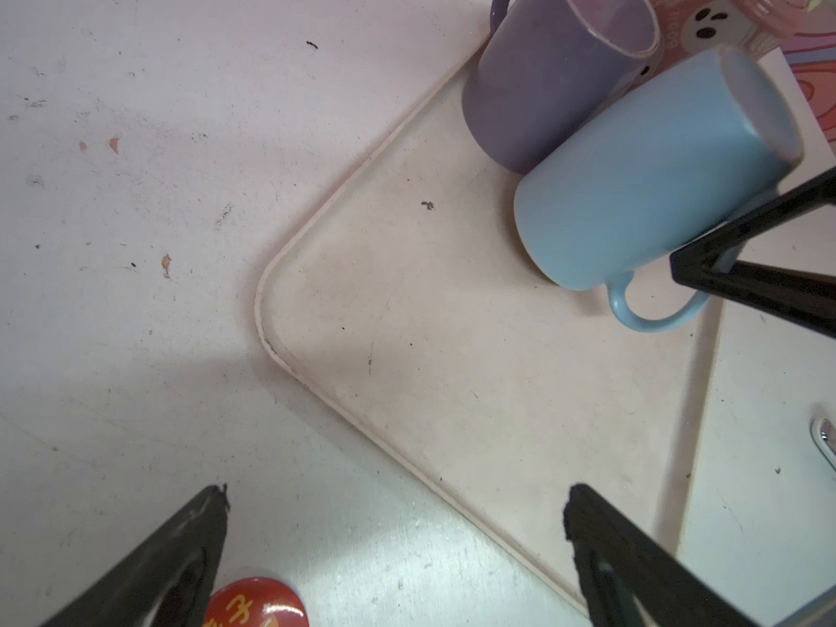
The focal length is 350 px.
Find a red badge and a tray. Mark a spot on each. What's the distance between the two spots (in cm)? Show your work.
Red badge: at (254, 602), depth ~ 13.7 cm
Tray: at (488, 371), depth ~ 20.3 cm
Difference across the image ~ 13.1 cm
Depth difference = 20.3 - 13.7 = 6.6 cm
Straight-line distance = sqrt(difference across the image**2 + depth difference**2) = sqrt(13.1**2 + 6.6**2) = 14.7 cm
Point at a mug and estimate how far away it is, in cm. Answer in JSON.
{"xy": [693, 147], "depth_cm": 14.9}
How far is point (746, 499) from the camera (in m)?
0.247
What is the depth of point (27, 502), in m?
0.128
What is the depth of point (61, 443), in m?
0.135
